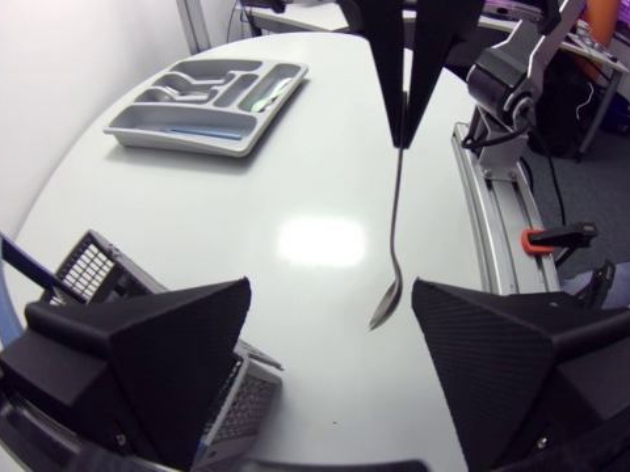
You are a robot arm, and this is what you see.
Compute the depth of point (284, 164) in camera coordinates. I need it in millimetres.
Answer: About 421 millimetres
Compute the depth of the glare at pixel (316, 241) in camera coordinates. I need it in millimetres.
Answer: About 344 millimetres
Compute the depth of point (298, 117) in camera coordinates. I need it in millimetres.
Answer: About 484 millimetres
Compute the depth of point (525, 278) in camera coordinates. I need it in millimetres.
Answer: About 247 millimetres
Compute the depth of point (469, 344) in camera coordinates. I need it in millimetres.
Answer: About 66 millimetres
